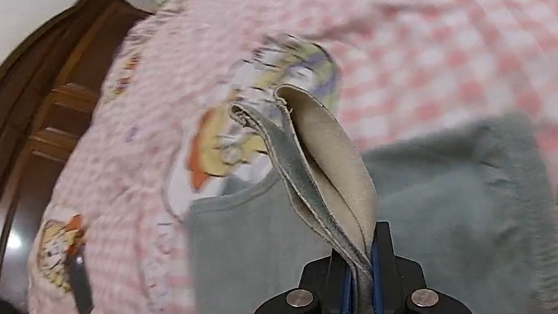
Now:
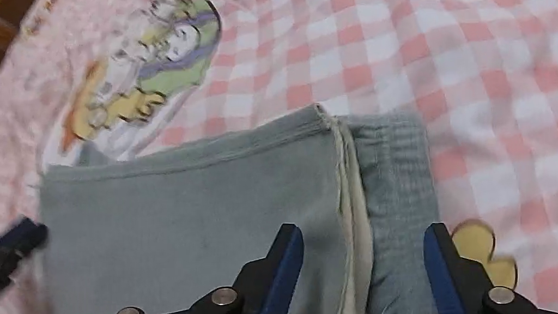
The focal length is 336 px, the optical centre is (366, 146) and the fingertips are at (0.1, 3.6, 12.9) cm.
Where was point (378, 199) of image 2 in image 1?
[506, 172]
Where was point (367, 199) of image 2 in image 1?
[499, 173]
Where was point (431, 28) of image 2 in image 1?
[516, 45]
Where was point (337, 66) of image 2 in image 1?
[452, 86]
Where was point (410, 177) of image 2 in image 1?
[529, 152]
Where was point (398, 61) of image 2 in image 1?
[498, 75]
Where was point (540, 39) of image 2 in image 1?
out of view
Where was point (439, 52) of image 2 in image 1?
[526, 63]
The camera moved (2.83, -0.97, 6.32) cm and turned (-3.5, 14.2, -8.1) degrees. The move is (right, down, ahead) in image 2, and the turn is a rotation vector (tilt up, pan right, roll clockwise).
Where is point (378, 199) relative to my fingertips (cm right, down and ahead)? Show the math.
In image 1: (506, 172)
Lens distortion: too large to triangulate
Estimated depth ~ 13.8 cm
Right of the camera = (x - centre x) * depth / focal length = (378 - 366) * 13.8 / 336 = 0.5 cm
Down from the camera = (y - centre y) * depth / focal length = (199 - 146) * 13.8 / 336 = 2.2 cm
From the fingertips = (right, down, depth) - fingertips = (0.5, 2.2, 13.8) - (0.1, 3.6, 12.9) = (0.4, -1.4, 0.9) cm
Is that point where the fingertips would close? maybe
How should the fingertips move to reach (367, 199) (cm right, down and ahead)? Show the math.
In image 1: (499, 173)
Lens distortion: too large to triangulate
Estimated depth ~ 13.9 cm
Right of the camera = (x - centre x) * depth / focal length = (367 - 366) * 13.9 / 336 = 0.0 cm
Down from the camera = (y - centre y) * depth / focal length = (199 - 146) * 13.9 / 336 = 2.2 cm
From the fingertips = (right, down, depth) - fingertips = (0.0, 2.2, 13.9) - (0.1, 3.6, 12.9) = (-0.1, -1.4, 1.0) cm
Is that point where the fingertips would close? maybe
